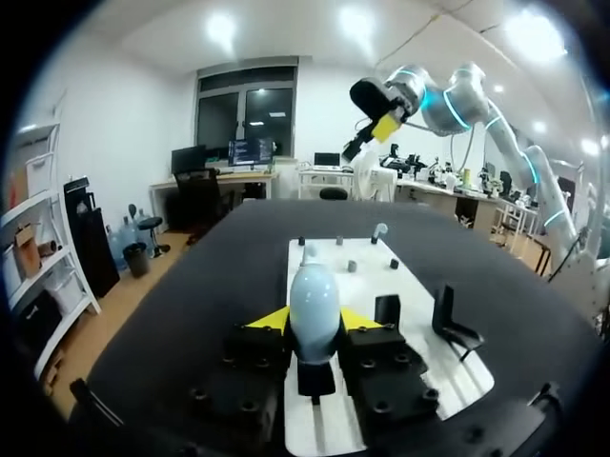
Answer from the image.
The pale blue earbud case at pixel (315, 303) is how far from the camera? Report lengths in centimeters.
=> 9.1 centimeters
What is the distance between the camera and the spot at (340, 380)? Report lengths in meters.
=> 0.106 meters
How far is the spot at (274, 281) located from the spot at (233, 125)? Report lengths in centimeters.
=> 300.1 centimeters
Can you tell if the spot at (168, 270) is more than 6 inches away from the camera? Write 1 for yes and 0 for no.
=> 1
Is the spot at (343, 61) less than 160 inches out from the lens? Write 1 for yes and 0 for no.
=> 1
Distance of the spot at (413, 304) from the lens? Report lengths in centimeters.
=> 18.0 centimeters
